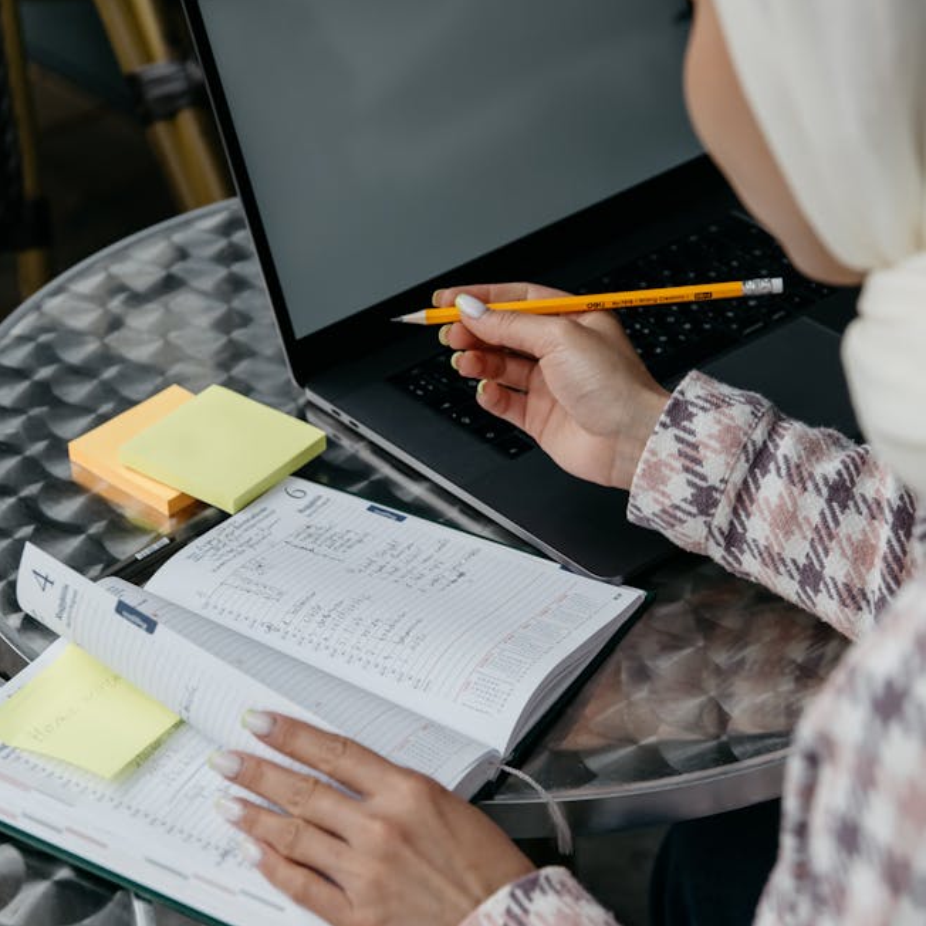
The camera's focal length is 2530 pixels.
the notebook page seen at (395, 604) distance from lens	104.4 cm
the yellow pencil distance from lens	110.4 cm
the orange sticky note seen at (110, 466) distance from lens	112.8 cm
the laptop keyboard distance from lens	120.8 cm
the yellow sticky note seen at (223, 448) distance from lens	112.8 cm
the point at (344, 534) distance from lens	108.8 cm
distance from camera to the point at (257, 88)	111.6 cm
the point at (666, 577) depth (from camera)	107.9 cm
